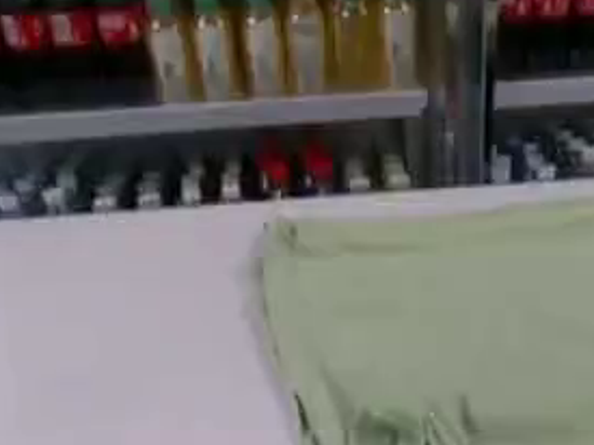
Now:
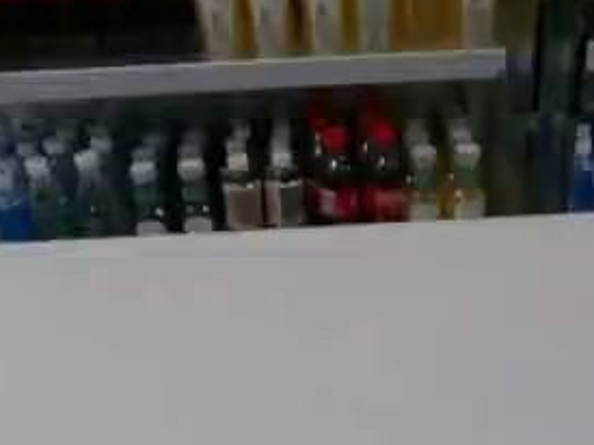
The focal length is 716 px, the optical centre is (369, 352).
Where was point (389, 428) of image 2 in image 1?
[253, 312]
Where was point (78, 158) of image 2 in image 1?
[46, 194]
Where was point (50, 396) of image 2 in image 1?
[5, 305]
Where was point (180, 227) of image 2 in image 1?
hidden
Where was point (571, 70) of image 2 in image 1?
[482, 106]
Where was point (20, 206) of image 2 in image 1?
out of view
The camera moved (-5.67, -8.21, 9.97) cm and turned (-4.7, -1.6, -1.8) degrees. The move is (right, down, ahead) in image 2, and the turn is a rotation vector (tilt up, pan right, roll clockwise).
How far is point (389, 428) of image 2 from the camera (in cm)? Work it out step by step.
In image 1: (253, 312)
Lens distortion: small
Without the rotation = (253, 312) rotated by (4.7, 1.6, 1.8) degrees = (275, 250)
Parallax in y = 250 - 428 = -178 px
Pixels from centre = 250 - 352 = -102 px
Depth = (focal length · move down - pixels from centre · move ahead) / parallax = (716 · (-8.21) - (-102) · 9.97) / (-178) = (-5878.36 - (-1016.94)) / (-178) = -4861.42 / (-178) = 27.3 cm
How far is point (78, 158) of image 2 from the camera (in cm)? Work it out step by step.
In image 1: (46, 194)
Lens distortion: small
Without the rotation = (46, 194) rotated by (4.7, 1.6, 1.8) degrees = (69, 124)
Parallax in y = 124 - 158 = -34 px
Pixels from centre = 124 - 352 = -228 px
Depth = (focal length · move down - pixels from centre · move ahead) / parallax = (716 · (-8.21) - (-228) · 9.97) / (-34) = (-5878.36 - (-2273.16)) / (-34) = -3605.2 / (-34) = 106.0 cm
